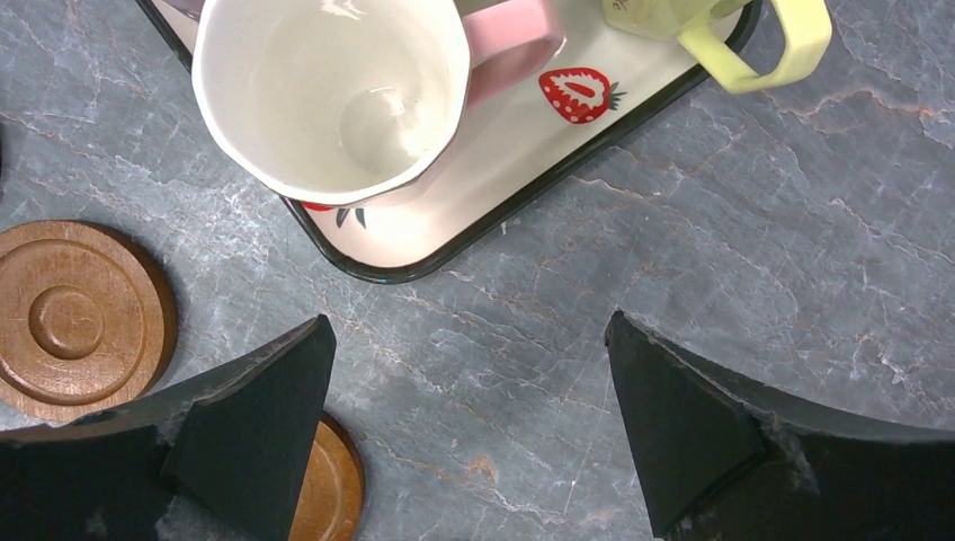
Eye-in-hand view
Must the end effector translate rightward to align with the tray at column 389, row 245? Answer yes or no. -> no
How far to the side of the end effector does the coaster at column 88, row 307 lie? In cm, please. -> 20.8 cm to the left
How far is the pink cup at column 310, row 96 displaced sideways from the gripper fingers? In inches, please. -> 2.6 in to the left
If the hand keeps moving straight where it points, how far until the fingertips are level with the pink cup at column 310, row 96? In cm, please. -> roughly 9.8 cm
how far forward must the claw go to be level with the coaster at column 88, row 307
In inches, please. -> roughly 2.7 in
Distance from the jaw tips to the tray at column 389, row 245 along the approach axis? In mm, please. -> roughly 95 mm
